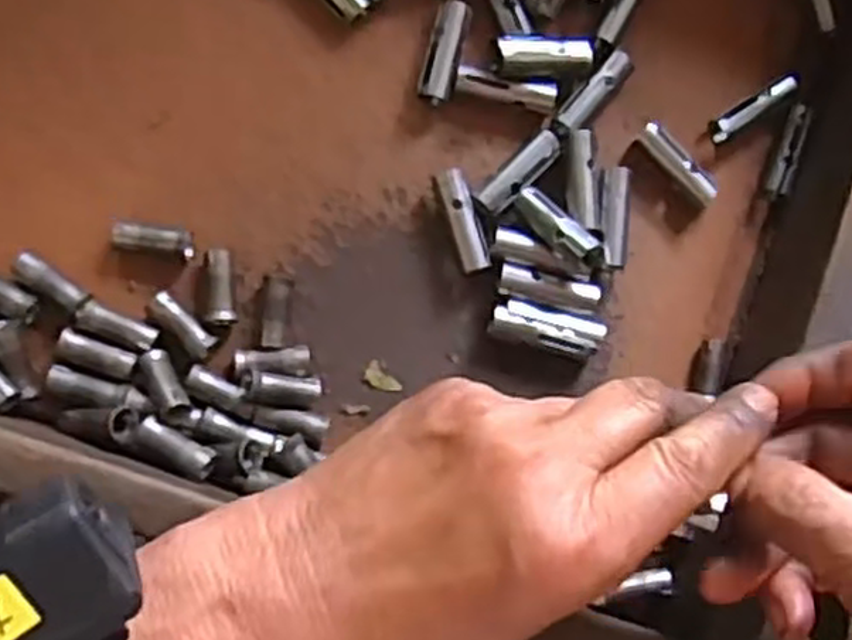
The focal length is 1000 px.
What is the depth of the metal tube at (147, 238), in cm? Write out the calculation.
Opposite edges: (109, 234), (194, 244)
Physical span ≈ 2.8 cm
Span in pixels = sqrt((194 - 109)^2 + (244 - 234)^2) = 86 px
Distance from the camera = focal length * physical span / span in pixels = 1000 * 2.8 / 86 = 32.6 cm
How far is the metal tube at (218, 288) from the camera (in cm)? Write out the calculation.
Opposite edges: (213, 247), (221, 330)
Physical span ≈ 2.8 cm
Span in pixels = sqrt((221 - 213)^2 + (330 - 247)^2) = 83 px
Distance from the camera = focal length * physical span / span in pixels = 1000 * 2.8 / 83 = 33.7 cm
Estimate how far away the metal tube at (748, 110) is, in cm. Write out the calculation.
Opposite edges: (709, 140), (799, 76)
Physical span ≈ 4.2 cm
Span in pixels = sqrt((799 - 709)^2 + (140 - 76)^2) = 110 px
Distance from the camera = focal length * physical span / span in pixels = 1000 * 4.2 / 110 = 38.2 cm
